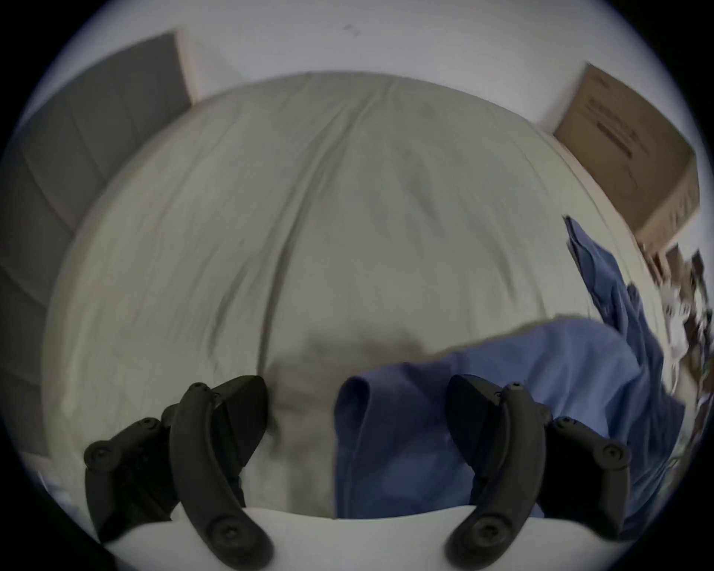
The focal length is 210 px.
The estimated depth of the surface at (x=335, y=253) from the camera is 13.2 centimeters.
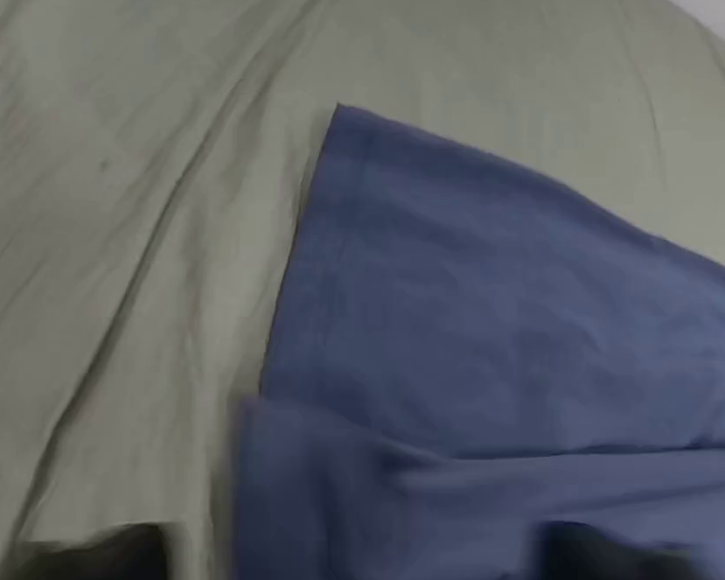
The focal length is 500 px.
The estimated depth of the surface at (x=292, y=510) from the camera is 14.4 centimeters.
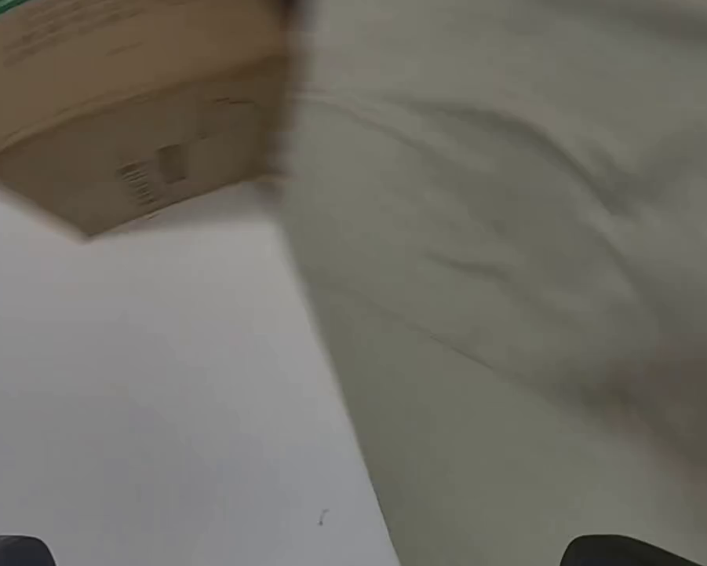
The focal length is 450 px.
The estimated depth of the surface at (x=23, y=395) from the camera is 90.7 centimeters.
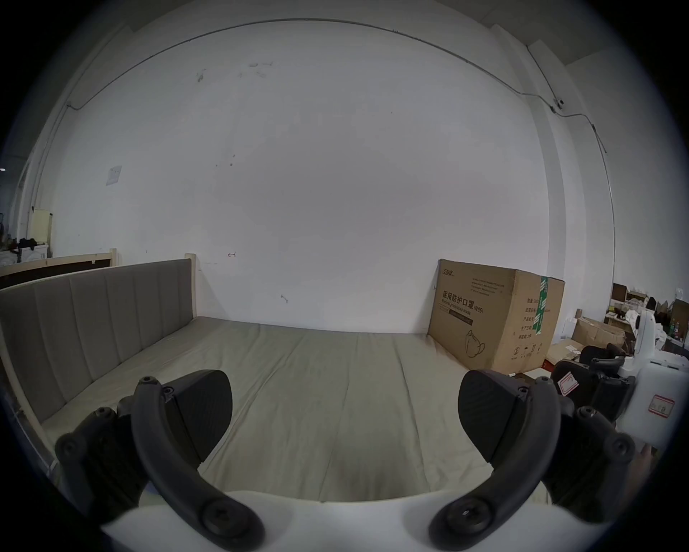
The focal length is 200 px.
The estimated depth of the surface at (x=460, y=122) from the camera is 110.3 centimeters.
